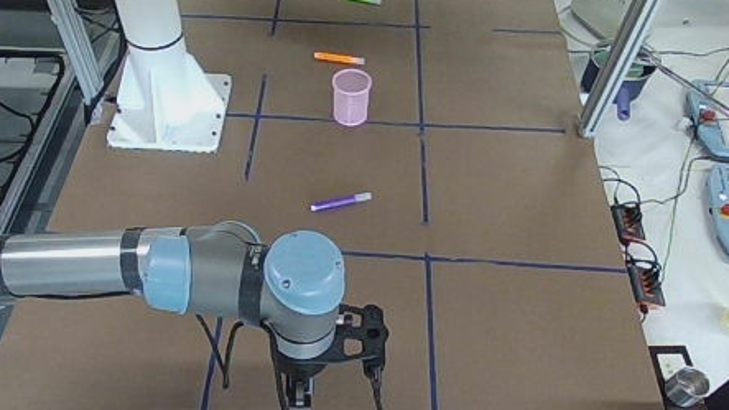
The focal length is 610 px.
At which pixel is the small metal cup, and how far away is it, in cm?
(687, 387), 108.7 cm
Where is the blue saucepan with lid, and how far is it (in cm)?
(642, 65), 162.1 cm
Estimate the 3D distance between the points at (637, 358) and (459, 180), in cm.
51.4
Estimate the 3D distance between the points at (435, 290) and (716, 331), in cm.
60.9
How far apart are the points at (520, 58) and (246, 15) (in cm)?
76.9
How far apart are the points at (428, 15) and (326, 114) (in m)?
0.512
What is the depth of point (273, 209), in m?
1.313
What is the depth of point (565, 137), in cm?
144.5
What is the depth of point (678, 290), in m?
1.318
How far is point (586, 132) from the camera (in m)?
1.421
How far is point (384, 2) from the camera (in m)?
1.772
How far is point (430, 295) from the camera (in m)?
1.188
